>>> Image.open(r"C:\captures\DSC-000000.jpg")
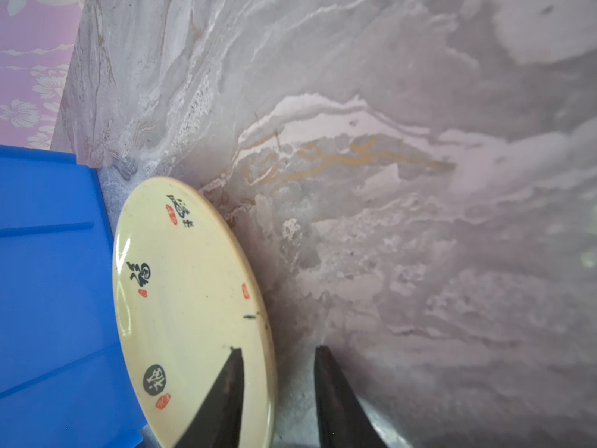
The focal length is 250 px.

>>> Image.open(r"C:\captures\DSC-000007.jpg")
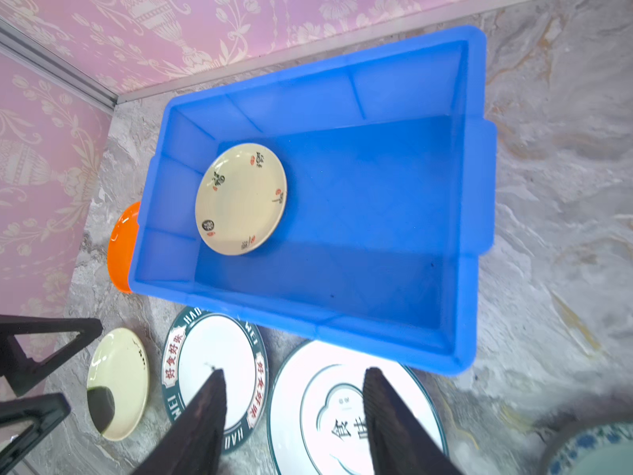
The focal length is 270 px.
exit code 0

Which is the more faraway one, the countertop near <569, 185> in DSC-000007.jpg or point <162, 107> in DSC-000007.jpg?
Point <162, 107> in DSC-000007.jpg.
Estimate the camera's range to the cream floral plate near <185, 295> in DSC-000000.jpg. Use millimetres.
145 mm.
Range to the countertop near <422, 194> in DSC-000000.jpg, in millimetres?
75 mm.
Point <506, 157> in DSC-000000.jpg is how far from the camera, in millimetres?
64 mm.
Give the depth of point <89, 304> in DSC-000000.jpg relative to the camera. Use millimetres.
181 mm.
